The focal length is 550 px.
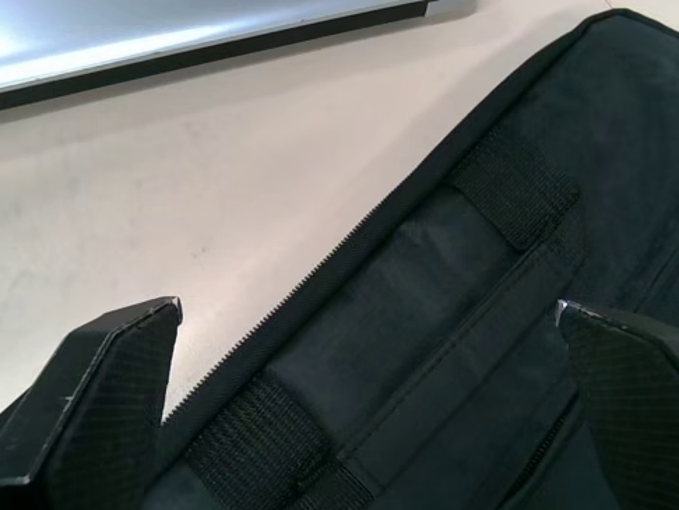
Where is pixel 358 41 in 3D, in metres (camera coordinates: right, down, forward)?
(0.009, -0.098, 0.254)

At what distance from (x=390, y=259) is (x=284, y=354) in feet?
0.161

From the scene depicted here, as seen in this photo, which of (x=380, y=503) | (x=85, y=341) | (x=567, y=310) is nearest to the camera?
(x=85, y=341)

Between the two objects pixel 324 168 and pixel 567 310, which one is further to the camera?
pixel 324 168

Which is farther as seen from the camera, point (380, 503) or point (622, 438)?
point (380, 503)

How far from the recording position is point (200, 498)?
0.158 meters

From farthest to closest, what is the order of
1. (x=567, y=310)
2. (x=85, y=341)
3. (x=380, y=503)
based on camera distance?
(x=380, y=503)
(x=567, y=310)
(x=85, y=341)

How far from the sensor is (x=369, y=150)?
0.232 metres

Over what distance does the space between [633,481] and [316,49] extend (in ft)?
0.709

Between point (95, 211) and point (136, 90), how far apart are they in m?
0.057

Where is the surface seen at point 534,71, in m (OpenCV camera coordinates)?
(0.079, -0.074, 0.226)

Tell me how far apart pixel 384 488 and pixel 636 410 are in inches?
4.06

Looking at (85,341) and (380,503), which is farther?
(380,503)

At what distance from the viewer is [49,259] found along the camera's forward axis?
7.57 inches

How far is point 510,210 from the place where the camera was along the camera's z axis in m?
0.199

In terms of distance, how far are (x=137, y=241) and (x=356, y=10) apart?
14.0cm

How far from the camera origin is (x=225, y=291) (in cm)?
19.9

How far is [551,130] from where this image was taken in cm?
21.3

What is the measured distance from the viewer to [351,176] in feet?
0.743

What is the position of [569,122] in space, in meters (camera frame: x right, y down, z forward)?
(0.089, -0.051, 0.215)

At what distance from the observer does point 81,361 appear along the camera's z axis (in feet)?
0.230

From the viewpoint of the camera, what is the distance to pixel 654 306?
20.1 cm

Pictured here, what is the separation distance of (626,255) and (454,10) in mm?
145
